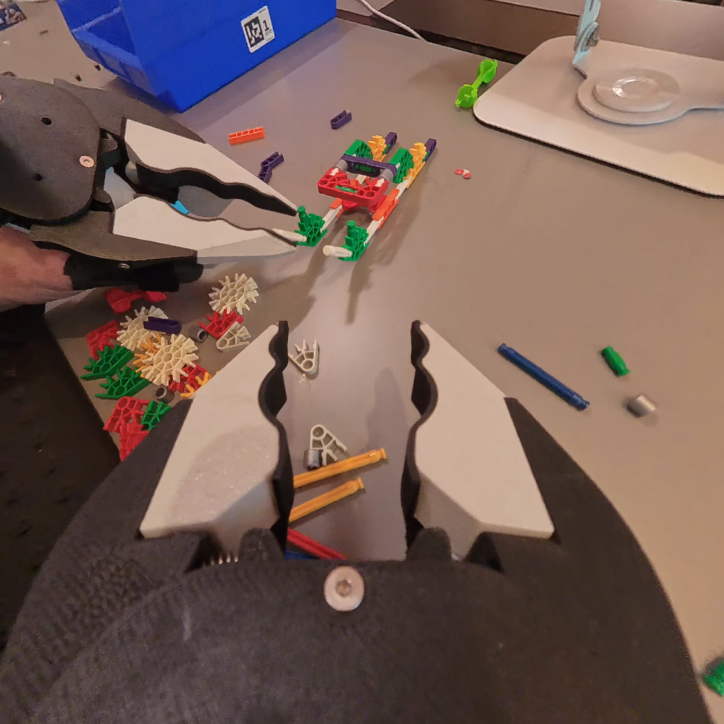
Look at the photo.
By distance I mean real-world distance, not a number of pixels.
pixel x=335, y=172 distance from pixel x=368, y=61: 25.8 cm.
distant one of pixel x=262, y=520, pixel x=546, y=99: Pixel x=546, y=99.
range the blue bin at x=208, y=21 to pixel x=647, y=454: 54.7 cm.
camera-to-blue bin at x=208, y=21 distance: 34.9 cm.
